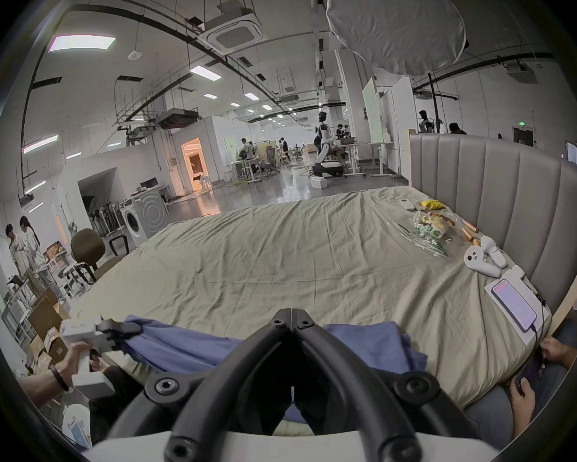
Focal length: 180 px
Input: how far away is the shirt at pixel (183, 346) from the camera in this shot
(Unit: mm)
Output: 307 mm.
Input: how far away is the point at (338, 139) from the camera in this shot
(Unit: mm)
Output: 3674 mm.
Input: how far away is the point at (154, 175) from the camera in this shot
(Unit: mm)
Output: 6212 mm.
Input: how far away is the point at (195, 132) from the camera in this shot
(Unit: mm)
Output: 6308 mm.
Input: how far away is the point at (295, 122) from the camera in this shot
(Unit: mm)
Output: 6709 mm.
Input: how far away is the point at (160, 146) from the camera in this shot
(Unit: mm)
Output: 5947 mm.
